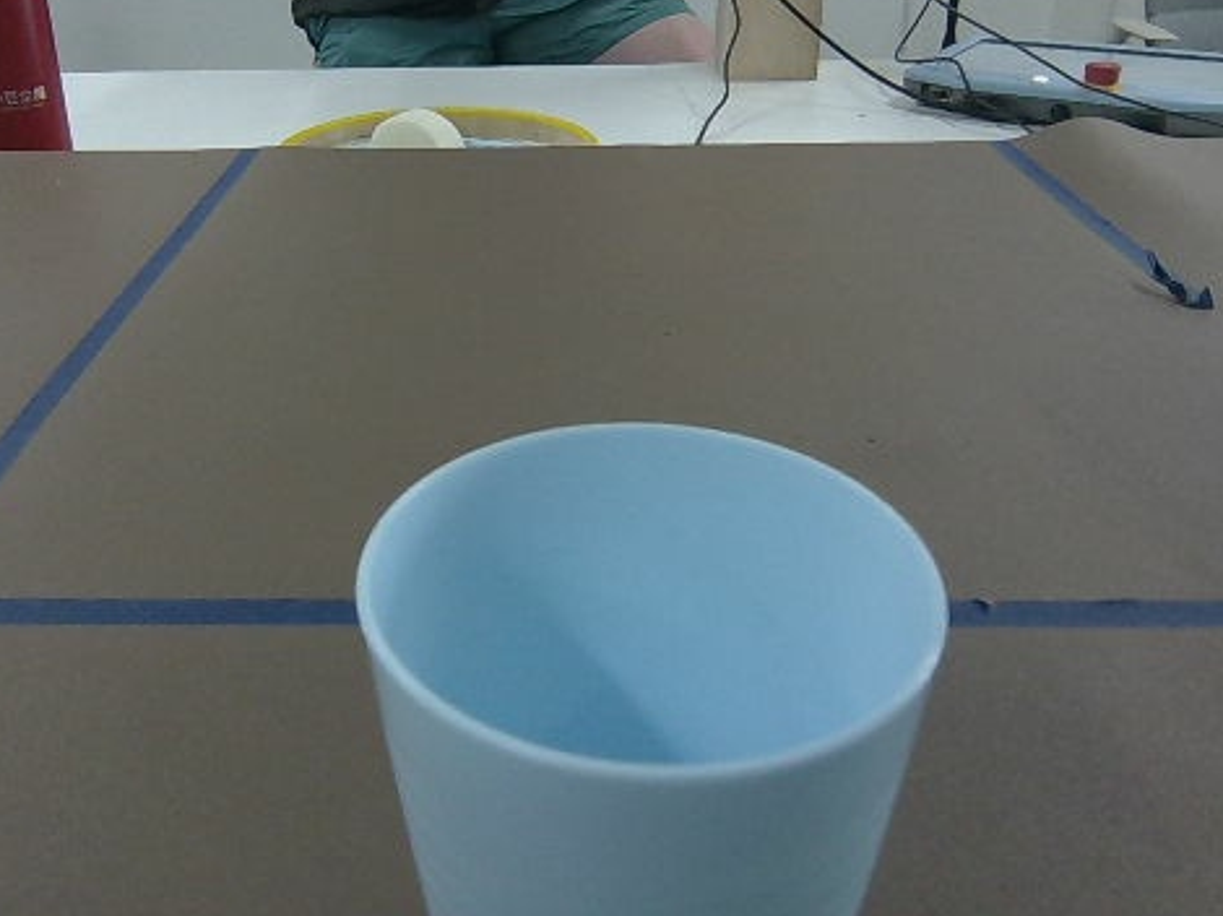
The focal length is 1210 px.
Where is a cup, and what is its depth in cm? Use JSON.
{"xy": [654, 636], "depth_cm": 20.3}
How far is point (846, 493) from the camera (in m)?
0.178
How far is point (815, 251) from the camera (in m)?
0.501
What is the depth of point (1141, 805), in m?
0.232
